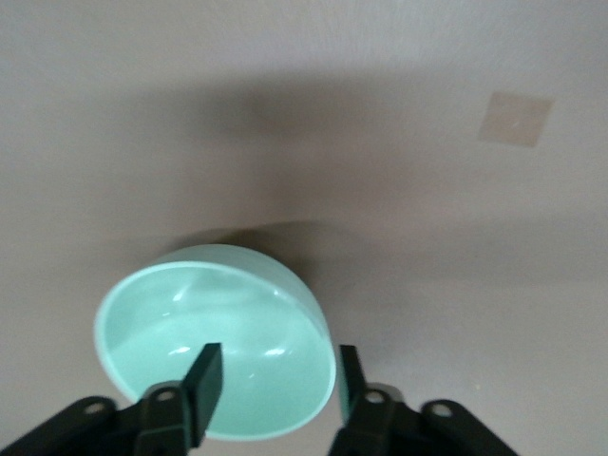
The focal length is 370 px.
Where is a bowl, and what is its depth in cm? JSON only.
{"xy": [229, 294], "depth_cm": 23.8}
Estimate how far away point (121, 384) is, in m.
0.202
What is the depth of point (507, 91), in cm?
17.5
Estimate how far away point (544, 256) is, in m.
0.213
